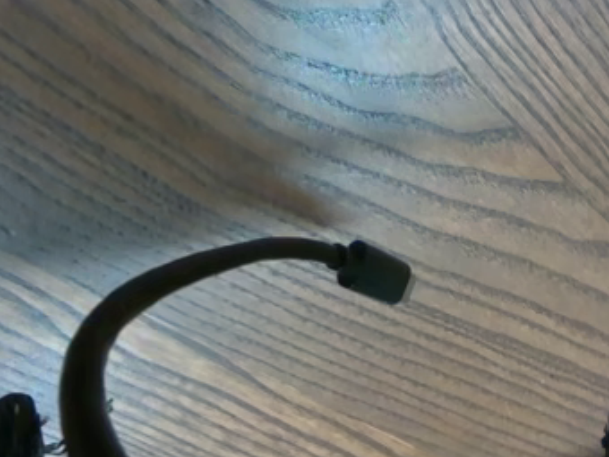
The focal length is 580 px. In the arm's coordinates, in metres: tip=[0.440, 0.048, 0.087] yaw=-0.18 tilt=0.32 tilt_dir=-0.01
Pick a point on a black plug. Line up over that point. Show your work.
Black plug: pixel (375, 273)
Spot straight below the gripper: (231, 216)
Error right in the image ≈ 0.047 m
Error up in the image ≈ -0.026 m
Image right, in the arm's axes = (cos(yaw), sin(yaw)) = (cos(-0.18), sin(-0.18)) = (0.984, -0.179)
Image up, in the arm's axes = (-sin(yaw), cos(yaw)) = (0.179, 0.984)
Move = error right * image right + error up * image up = 0.047 * (0.984, -0.179) + (-0.026) * (0.179, 0.984) = (0.042, -0.034) m
Target = tip + move = (0.440, 0.048) + (0.042, -0.034) = (0.482, 0.014) m
Length of the move = sqrt(0.042^2 + (-0.034)^2) = 0.054 m
Lined up to begin with (within 0.02 m)? 0.054 >= 0.02, so no
